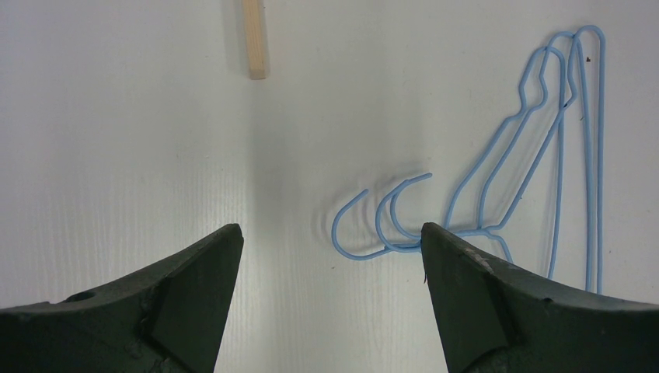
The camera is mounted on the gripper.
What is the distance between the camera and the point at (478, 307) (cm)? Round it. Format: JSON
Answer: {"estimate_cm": 9}
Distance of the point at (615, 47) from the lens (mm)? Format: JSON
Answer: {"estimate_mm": 333}
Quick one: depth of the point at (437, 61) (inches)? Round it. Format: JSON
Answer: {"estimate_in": 12}
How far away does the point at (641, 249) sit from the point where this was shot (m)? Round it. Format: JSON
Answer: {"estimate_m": 0.34}
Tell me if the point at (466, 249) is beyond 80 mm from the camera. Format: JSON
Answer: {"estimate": true}
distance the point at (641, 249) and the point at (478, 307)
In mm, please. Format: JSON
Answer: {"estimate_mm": 374}
